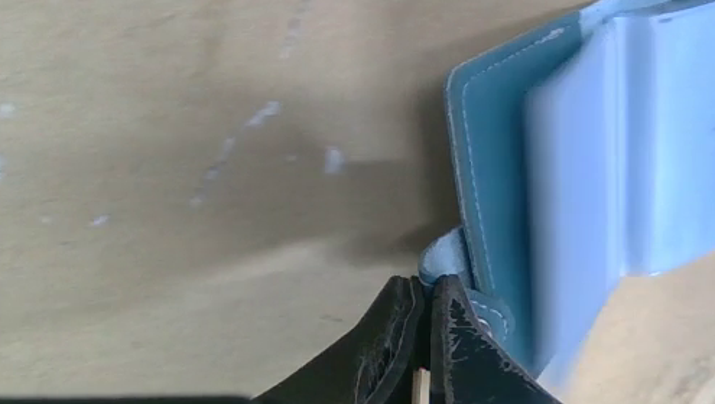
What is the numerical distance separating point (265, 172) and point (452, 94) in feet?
0.162

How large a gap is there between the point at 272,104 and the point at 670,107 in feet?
0.357

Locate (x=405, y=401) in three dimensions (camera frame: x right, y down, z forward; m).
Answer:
(0.007, 0.026, 0.082)

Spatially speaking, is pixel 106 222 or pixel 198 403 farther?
pixel 106 222

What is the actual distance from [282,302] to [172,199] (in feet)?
0.133

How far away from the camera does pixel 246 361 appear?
17.1 centimetres

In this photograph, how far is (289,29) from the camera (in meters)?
0.142

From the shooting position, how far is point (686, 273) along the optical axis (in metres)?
0.243

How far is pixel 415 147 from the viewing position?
0.167 meters

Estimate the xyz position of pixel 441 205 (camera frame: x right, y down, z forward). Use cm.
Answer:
(2.5, 0.1, 17.8)

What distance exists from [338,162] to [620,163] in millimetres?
79

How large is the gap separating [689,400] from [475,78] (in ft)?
0.794

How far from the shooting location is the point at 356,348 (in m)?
0.096

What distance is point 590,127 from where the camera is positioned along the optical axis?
152 millimetres

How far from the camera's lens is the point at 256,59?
0.142 metres

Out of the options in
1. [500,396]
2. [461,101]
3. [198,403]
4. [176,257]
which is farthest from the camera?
[176,257]

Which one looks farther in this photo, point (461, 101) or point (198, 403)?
point (461, 101)

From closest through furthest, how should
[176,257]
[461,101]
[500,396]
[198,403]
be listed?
[198,403], [500,396], [461,101], [176,257]

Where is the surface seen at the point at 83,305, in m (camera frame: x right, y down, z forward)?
(-0.059, 0.023, 0.148)

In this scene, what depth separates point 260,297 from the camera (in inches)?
6.52

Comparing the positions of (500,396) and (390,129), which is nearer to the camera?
(500,396)

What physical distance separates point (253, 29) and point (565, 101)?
2.87 inches

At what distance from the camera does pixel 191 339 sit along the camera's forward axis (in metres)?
0.162
